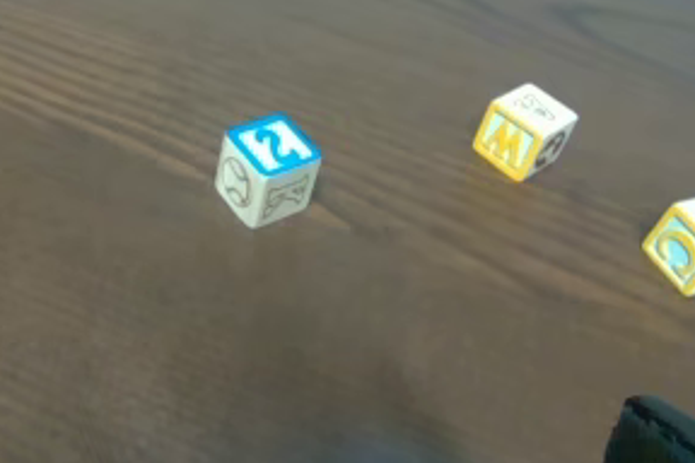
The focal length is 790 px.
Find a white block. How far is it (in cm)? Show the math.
Location: (527, 124)
Edge pixels: (499, 166), (548, 95)
Size in the image = √((548 − 499)² + (166 − 95)²) = 86 px
True size ≈ 4.0 cm
Depth = focal length × true size / size in the image = 790 × 4.0 / 86 = 36.7 cm
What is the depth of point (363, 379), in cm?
27.3
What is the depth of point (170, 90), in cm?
37.6
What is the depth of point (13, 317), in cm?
27.0
